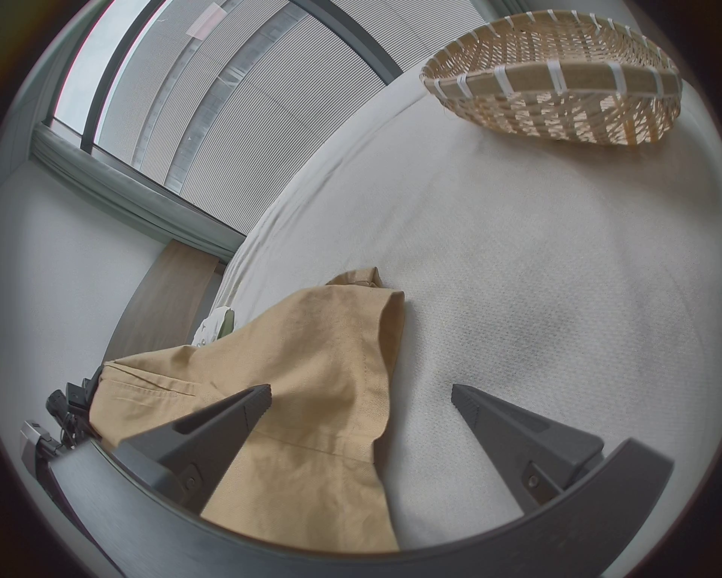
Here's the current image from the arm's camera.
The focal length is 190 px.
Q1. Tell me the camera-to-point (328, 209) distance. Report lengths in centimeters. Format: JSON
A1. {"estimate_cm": 31.5}

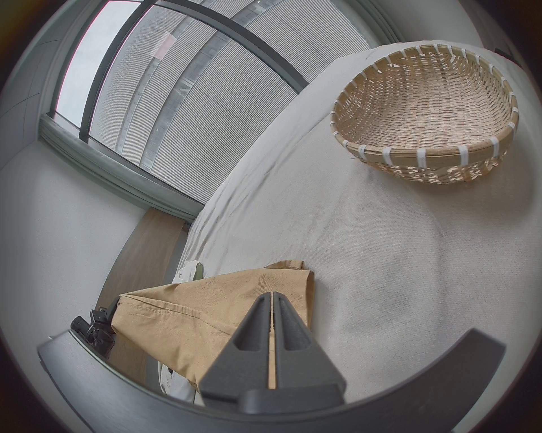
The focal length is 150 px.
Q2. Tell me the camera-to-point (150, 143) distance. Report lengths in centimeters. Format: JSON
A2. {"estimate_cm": 99.0}

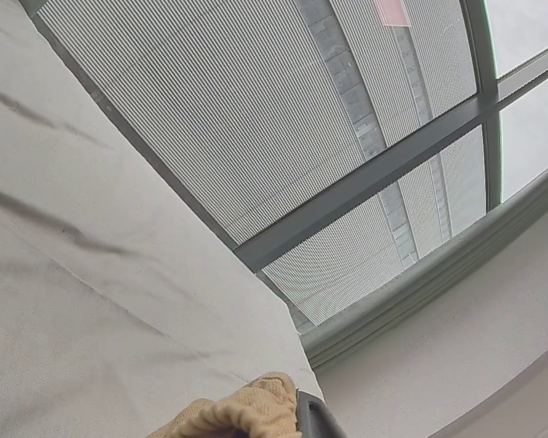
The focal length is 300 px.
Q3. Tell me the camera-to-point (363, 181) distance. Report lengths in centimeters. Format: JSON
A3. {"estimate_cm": 146.1}

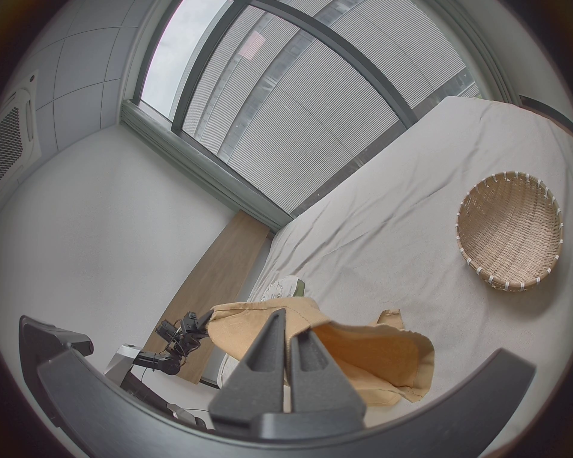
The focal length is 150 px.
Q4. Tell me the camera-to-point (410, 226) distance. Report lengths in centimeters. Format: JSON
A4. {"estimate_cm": 43.4}

